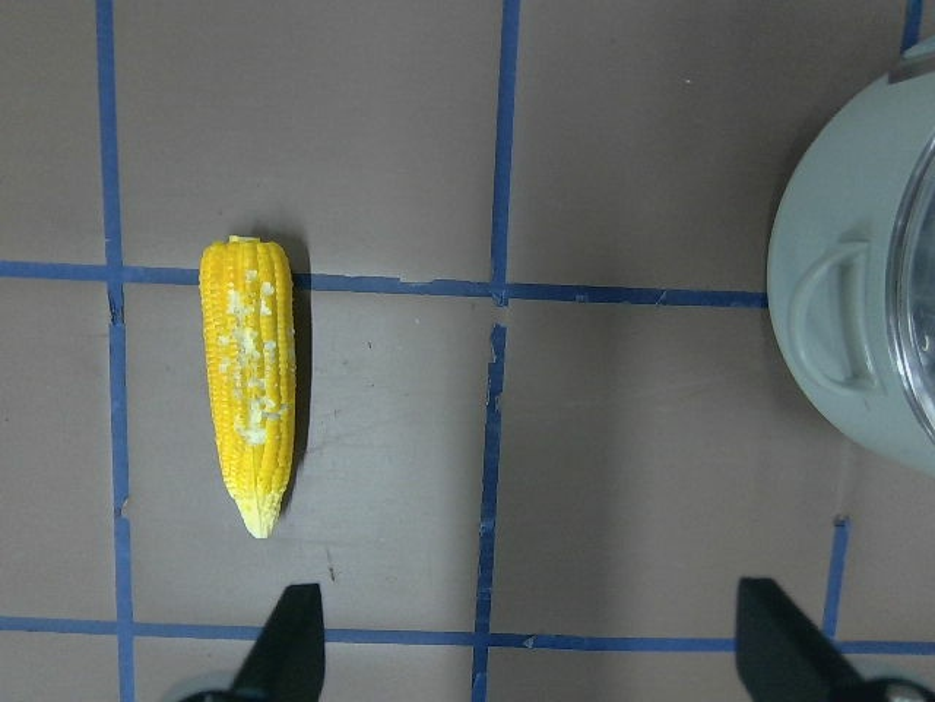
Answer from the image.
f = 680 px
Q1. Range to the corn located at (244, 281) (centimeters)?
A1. about 37.6 centimeters

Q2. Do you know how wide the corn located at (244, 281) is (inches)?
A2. about 1.9 inches

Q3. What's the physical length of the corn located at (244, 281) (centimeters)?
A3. about 18.3 centimeters

